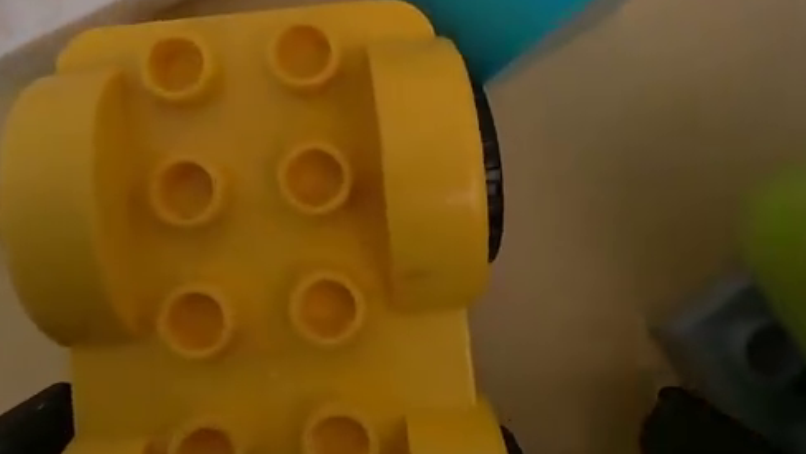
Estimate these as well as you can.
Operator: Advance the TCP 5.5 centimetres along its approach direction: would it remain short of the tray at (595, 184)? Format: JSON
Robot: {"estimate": false}
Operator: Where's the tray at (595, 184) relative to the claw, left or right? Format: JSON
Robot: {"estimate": "right"}
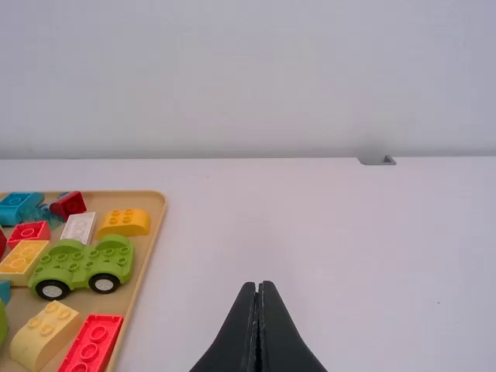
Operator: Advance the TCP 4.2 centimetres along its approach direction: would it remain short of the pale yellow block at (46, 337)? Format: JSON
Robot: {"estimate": true}
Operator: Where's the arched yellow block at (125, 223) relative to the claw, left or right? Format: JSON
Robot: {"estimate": "left"}
